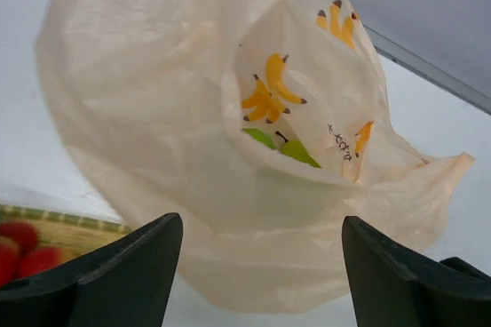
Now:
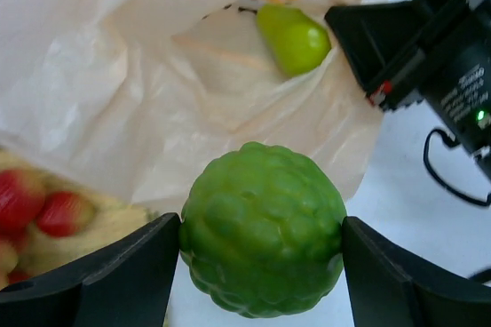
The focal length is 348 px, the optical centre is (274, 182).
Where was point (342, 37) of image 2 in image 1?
moved
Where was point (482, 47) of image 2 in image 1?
moved
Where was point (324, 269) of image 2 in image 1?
moved
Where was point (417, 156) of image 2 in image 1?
hidden
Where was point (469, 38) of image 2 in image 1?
moved
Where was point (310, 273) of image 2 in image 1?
moved
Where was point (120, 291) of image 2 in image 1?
on the gripper
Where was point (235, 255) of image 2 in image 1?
out of view
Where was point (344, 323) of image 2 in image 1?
out of view
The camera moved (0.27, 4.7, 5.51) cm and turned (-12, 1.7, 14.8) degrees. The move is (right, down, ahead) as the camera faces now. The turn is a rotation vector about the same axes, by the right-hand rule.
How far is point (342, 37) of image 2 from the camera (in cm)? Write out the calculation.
Same point in image 1: it moved, so can't triangulate
Estimated depth ≈ 26.0 cm
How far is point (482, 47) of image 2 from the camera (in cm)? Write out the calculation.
Same point in image 1: it moved, so can't triangulate
Estimated depth ≈ 19.5 cm
